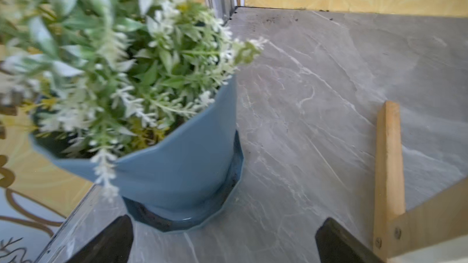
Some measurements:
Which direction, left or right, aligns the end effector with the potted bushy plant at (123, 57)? left
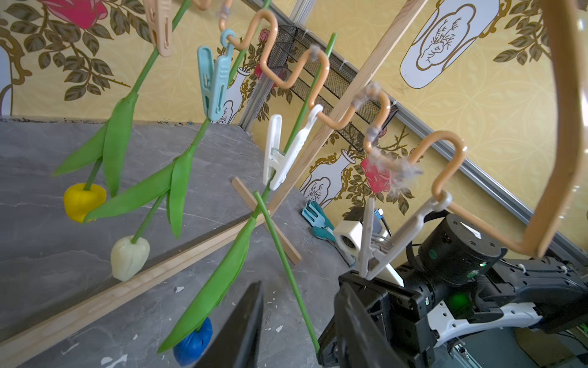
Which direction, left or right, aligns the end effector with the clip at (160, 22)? left
